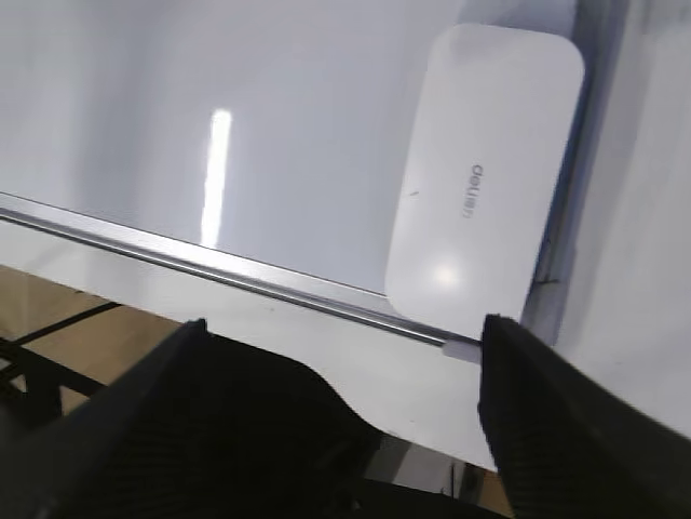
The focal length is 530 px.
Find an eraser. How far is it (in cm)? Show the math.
Location: (481, 184)
Edges: (442, 328), (516, 30)
Apparent span = √((516 − 442)² + (328 − 30)²) = 307 px
Physical span ≈ 13.1 cm
Distance = focal length × physical span / apparent span = 530 × 13.1 / 307 = 22.6 cm
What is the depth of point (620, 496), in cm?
6.3
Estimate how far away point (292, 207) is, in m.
0.29
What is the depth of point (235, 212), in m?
0.30
